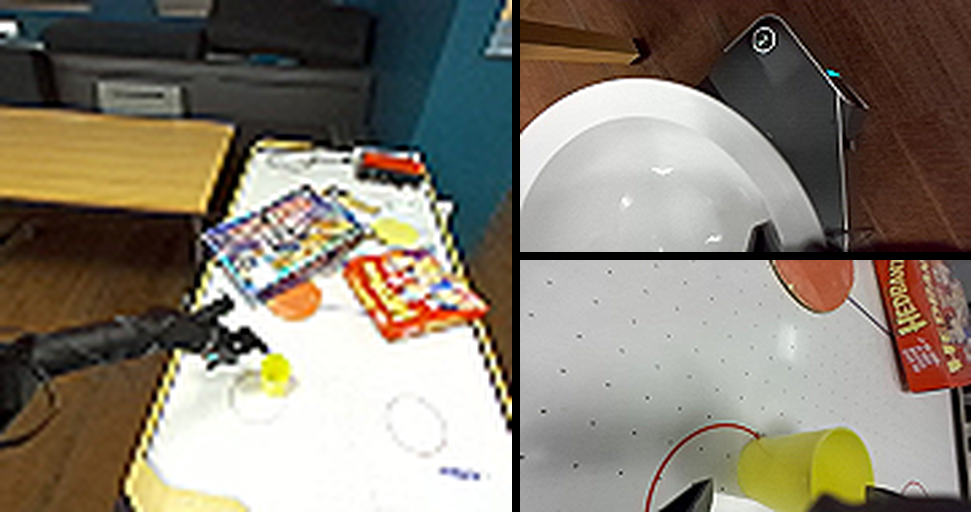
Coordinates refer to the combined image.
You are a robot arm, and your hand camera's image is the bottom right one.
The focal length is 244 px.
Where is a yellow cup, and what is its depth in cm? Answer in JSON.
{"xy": [805, 470], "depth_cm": 14.3}
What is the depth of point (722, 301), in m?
0.222
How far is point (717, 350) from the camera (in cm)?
21.0
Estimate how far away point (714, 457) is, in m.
0.193
